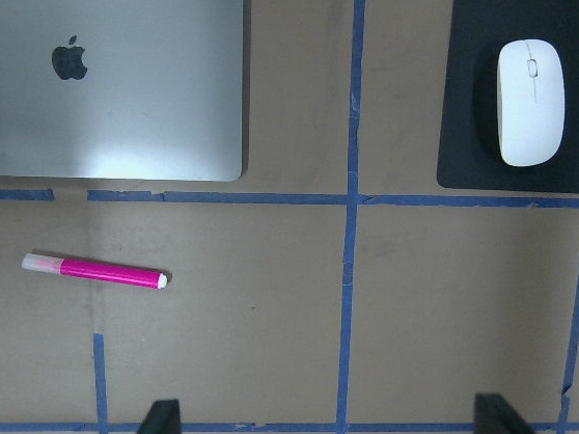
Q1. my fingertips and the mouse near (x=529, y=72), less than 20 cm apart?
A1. no

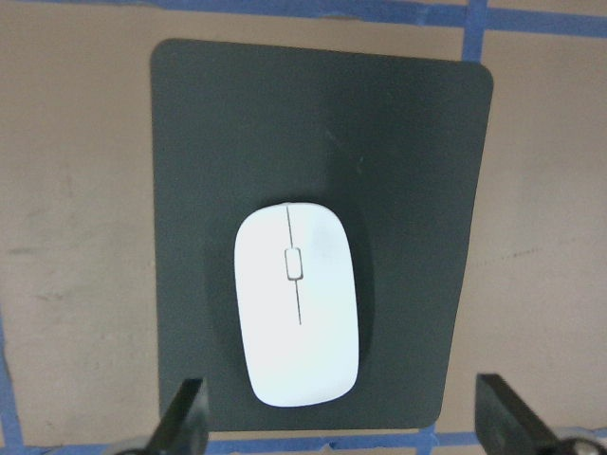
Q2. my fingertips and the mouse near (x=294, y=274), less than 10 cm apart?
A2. yes

